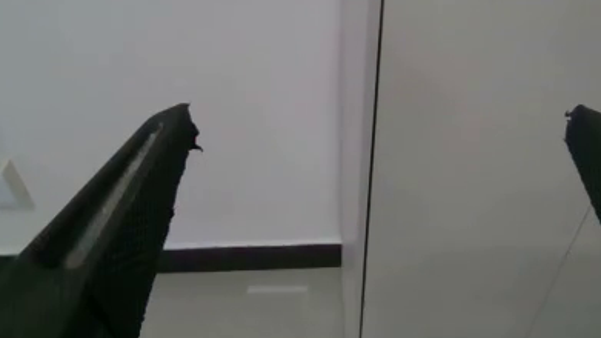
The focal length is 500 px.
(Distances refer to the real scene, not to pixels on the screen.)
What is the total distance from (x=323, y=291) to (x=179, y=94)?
0.518 metres

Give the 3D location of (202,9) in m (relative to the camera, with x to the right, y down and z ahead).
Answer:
(-0.140, -0.229, 0.721)

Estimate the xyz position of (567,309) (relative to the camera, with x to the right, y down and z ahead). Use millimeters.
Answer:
(412, 217, 748)

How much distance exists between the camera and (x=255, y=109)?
832 millimetres

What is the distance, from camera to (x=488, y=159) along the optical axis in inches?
20.41

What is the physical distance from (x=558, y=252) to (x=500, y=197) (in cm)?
16.0

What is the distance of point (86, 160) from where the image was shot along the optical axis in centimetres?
89.8

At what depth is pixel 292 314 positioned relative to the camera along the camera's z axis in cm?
103.8

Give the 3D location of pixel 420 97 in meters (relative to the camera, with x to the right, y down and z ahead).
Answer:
(0.113, -0.067, 0.460)

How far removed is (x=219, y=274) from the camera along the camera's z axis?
3.593 ft

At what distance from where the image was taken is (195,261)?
1072 mm

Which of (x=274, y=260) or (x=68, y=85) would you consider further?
(x=274, y=260)

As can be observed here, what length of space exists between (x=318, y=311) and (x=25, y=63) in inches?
27.13

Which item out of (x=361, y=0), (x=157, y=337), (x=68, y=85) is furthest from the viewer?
(x=157, y=337)

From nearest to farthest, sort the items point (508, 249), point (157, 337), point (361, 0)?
1. point (361, 0)
2. point (508, 249)
3. point (157, 337)

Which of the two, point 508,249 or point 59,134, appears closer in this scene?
point 508,249

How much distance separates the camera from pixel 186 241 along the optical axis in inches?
41.09

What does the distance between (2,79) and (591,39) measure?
0.807 m

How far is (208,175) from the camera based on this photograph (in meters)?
0.927

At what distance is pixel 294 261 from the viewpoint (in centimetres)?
108.7

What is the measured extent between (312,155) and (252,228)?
8.67 inches

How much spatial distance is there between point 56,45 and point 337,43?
0.415 meters
